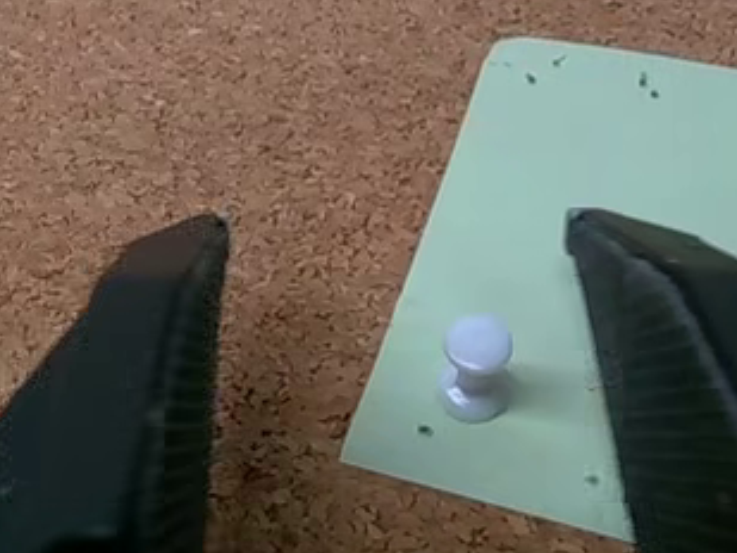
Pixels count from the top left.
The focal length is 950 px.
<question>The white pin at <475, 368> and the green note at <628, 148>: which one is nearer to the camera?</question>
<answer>white pin</answer>
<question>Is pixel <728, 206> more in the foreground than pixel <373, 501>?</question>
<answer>no</answer>
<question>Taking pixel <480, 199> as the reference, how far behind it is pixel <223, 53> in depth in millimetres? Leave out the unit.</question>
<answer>24</answer>
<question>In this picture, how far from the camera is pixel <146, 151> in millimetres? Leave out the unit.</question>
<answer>135</answer>
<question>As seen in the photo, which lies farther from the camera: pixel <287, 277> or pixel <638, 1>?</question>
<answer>pixel <638, 1></answer>
